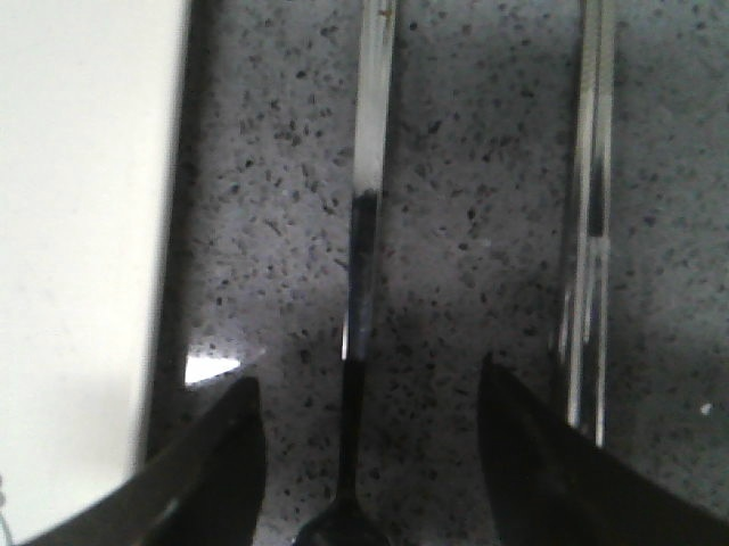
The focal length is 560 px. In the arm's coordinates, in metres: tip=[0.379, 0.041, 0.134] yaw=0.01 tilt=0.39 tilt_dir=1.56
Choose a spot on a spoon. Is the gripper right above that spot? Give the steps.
Spoon: pixel (343, 523)
Spot straight below the gripper: (373, 392)
Offset right in the picture ≈ -0.007 m
Offset up in the picture ≈ -0.027 m
Picture right, in the arm's axes = (cos(yaw), sin(yaw)) = (cos(0.01), sin(0.01)) = (1.000, 0.010)
Picture up, in the arm's axes = (-sin(yaw), cos(yaw)) = (-0.010, 1.000)
Move = offset right × picture right + offset up × picture up = -0.007 × (1.000, 0.010) + (-0.027) × (-0.010, 1.000) = (-0.007, -0.027) m
New position = tip + move = (0.379, 0.041) + (-0.007, -0.027) = (0.372, 0.014) m
Length of the move = √((-0.007)² + (-0.027)²) = 0.028 m
Lined up (within 0.02 m)? 0.028 ≥ 0.02, so no
